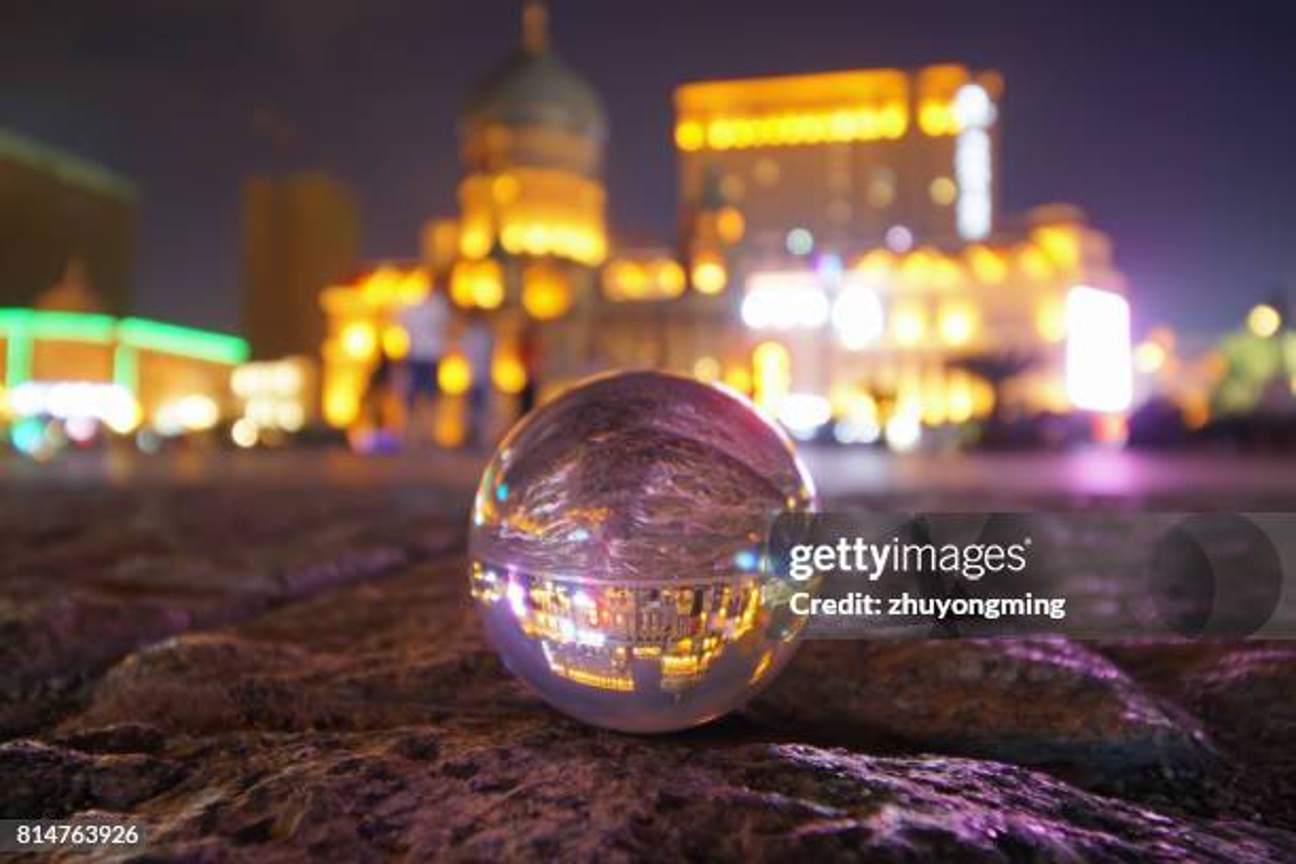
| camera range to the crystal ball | 28.6 centimeters. |
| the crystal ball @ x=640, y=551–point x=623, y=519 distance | 0.8 centimeters. |
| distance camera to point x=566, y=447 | 28.8 centimeters. |
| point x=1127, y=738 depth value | 28.8 centimeters. |
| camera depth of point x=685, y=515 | 28.7 centimeters. |
